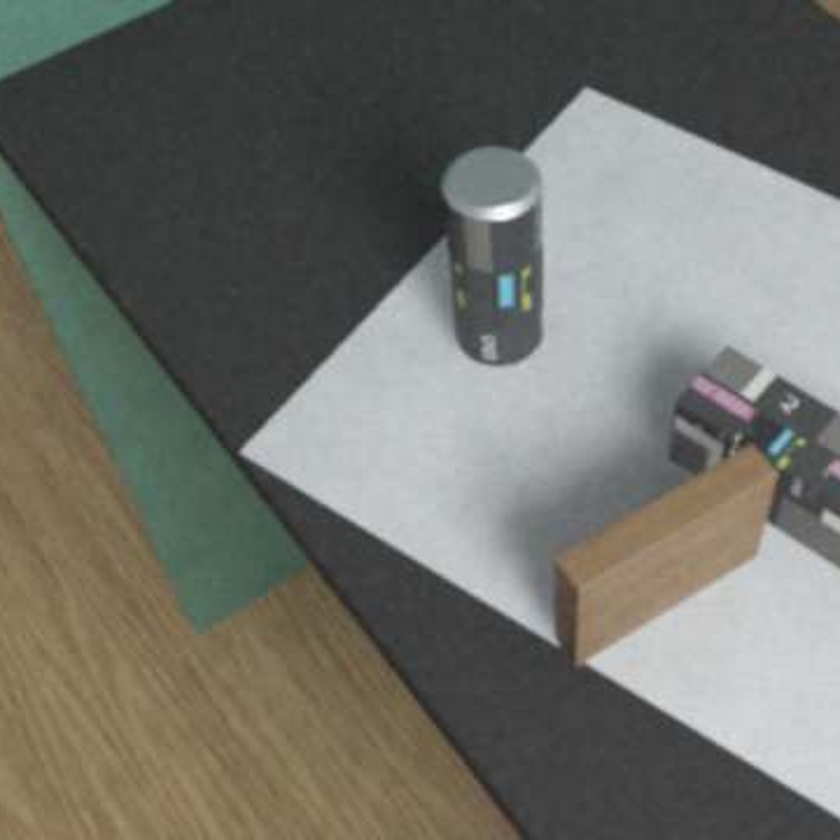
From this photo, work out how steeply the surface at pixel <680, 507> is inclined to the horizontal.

0°.

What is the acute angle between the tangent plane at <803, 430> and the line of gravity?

90°.

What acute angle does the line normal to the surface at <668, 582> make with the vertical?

90°.

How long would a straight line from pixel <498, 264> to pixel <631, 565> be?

0.187 m.

